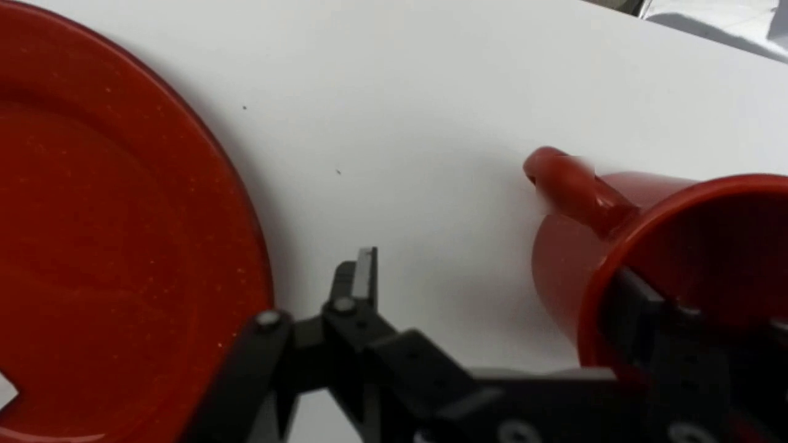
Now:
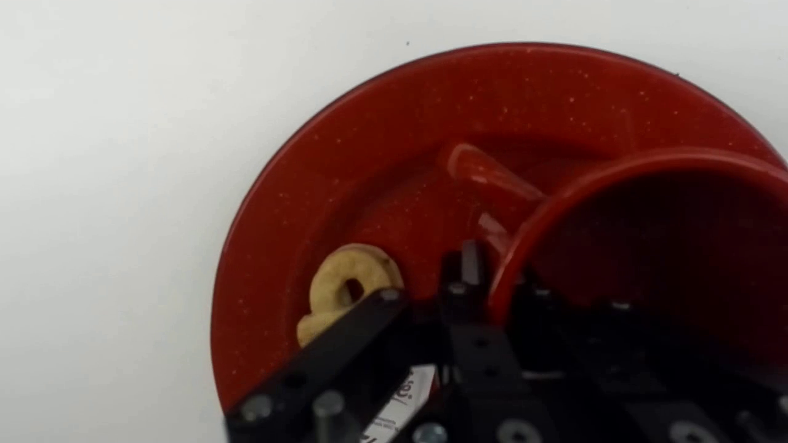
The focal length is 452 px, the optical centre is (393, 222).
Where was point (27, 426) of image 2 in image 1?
out of view
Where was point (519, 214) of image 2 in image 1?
moved
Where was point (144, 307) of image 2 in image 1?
out of view
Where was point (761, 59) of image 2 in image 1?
[318, 128]
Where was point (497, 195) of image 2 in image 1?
moved
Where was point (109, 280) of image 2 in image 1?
out of view
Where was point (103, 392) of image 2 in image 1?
out of view
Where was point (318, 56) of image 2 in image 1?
out of view
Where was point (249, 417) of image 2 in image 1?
on the gripper
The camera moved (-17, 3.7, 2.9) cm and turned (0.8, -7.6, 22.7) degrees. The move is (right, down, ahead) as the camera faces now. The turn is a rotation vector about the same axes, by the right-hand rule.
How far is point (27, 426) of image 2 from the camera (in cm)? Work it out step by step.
In image 1: out of view, so can't triangulate
Depth by eye ≈ 25.9 cm
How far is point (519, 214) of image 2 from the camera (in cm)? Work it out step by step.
In image 1: it moved, so can't triangulate
Depth by eye ≈ 14.2 cm
